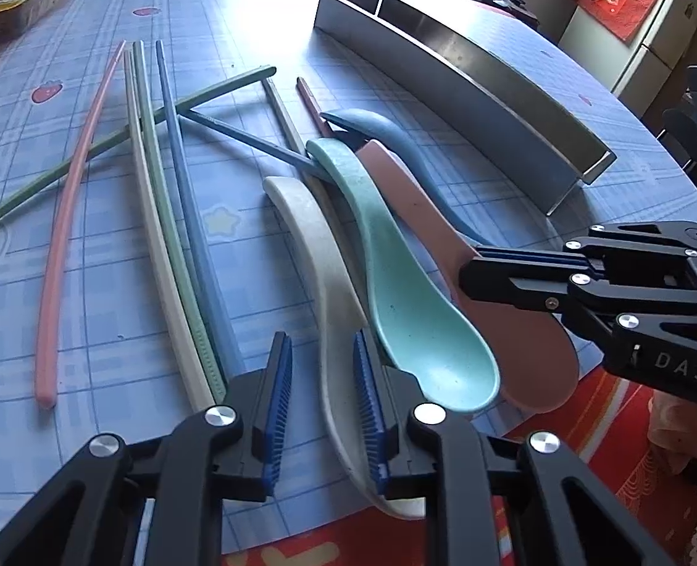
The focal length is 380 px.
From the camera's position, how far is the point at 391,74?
0.265 meters

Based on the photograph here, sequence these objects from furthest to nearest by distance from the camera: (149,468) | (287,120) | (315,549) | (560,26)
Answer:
(560,26), (287,120), (315,549), (149,468)

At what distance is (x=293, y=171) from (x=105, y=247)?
0.319ft

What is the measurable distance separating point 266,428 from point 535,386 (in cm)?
11.2

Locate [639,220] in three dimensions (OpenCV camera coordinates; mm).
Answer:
(272, -51, 272)

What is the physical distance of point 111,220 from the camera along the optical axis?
13.9 cm

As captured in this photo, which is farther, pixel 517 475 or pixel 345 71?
pixel 345 71

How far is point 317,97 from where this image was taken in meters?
0.226

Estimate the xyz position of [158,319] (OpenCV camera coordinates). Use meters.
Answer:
(-0.068, 0.014, 0.125)

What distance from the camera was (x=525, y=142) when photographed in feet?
0.679

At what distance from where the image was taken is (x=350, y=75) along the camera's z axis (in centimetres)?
25.4

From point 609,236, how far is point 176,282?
7.39 inches

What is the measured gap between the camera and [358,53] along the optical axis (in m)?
0.279

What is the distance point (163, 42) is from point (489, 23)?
54.2 centimetres

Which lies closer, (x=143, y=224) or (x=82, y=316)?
(x=82, y=316)

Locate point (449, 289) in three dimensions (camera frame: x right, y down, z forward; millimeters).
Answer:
(41, 3, 151)

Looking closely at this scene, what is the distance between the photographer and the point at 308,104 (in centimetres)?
21.5

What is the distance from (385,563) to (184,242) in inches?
5.61

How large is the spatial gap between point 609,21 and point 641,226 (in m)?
1.955

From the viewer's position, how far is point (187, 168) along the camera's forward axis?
15.1 centimetres

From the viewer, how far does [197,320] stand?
0.122 meters

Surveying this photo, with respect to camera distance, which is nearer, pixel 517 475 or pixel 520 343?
pixel 517 475

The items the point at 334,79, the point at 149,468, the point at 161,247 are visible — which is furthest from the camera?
the point at 334,79
